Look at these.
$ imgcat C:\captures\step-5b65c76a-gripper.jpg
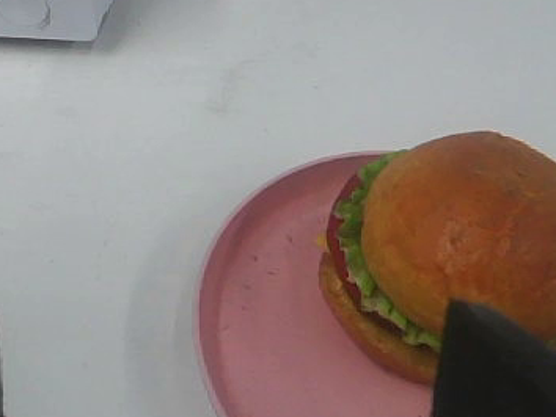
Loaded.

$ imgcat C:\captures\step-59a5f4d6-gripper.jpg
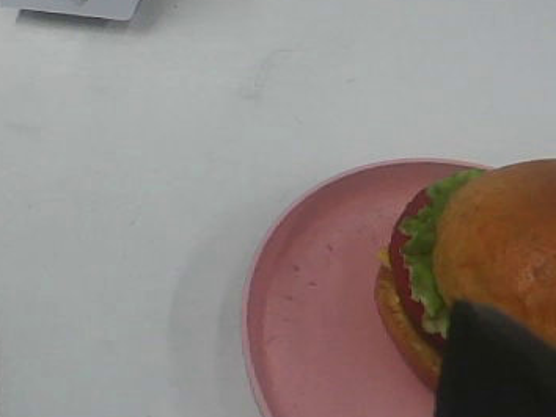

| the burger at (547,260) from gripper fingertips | 22.2 centimetres |
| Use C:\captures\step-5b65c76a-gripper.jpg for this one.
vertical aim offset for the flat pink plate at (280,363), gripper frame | 15.6 centimetres down |
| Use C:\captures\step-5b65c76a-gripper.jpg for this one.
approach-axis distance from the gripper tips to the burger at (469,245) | 17.1 centimetres |
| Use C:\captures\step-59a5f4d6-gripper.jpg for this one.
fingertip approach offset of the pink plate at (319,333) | 22.4 centimetres |
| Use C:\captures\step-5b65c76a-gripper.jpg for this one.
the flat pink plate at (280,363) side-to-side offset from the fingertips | 3.5 centimetres to the right |
